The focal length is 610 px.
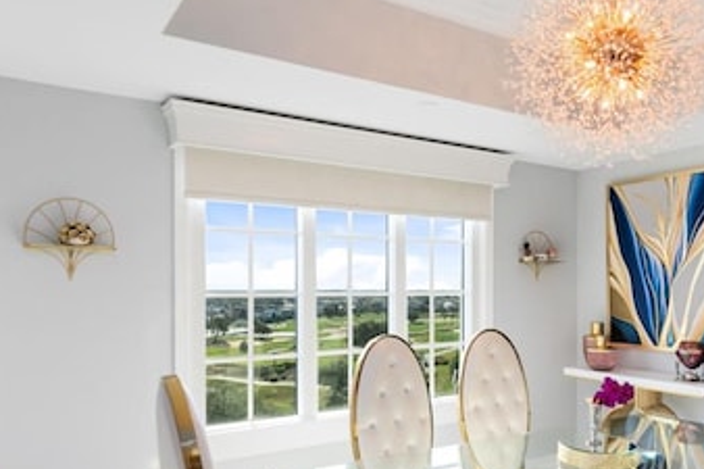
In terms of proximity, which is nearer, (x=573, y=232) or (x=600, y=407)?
(x=600, y=407)

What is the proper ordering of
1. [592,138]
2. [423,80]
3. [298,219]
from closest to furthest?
[592,138]
[423,80]
[298,219]

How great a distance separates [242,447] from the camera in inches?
126

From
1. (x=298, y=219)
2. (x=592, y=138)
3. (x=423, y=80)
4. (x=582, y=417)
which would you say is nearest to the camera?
(x=592, y=138)

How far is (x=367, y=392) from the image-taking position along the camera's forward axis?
8.75ft

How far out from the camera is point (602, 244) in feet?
13.8

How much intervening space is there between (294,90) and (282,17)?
0.43 meters

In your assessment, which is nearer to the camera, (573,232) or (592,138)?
(592,138)

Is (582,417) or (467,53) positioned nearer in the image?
(467,53)

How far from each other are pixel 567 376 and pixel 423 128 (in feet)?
7.06

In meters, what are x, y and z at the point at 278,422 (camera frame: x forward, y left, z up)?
(3.35, 0.40, -1.04)

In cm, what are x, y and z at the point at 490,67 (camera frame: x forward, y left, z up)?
(296, -68, 80)

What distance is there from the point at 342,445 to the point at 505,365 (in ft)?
3.59

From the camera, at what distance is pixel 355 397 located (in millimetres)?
2644

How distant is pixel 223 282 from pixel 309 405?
843 mm

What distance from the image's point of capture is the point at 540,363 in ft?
13.7

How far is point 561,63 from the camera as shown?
201cm

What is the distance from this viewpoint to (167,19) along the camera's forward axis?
7.27 feet

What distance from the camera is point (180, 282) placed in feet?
10.2

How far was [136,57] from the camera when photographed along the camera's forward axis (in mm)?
2567

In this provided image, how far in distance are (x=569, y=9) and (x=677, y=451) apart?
72.4 inches

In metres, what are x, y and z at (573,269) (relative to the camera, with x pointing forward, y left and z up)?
(4.40, -1.67, -0.27)

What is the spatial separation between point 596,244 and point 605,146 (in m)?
2.11
